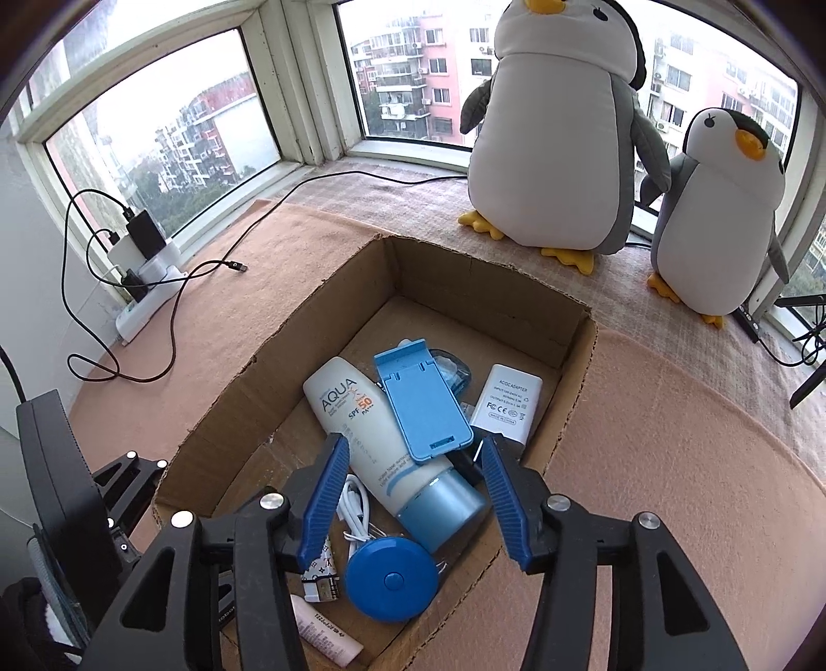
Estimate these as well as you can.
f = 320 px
> How far should the jaws open to grab the blue phone stand?
~3.5 centimeters
> distance camera the blue phone stand
~18.1 centimeters
> distance camera the white adapter
~17.6 centimeters
> Give me the range from the camera to the sunscreen bottle.
~17.9 centimeters
> Report the depth value at the blue round case.
~13.4 centimeters
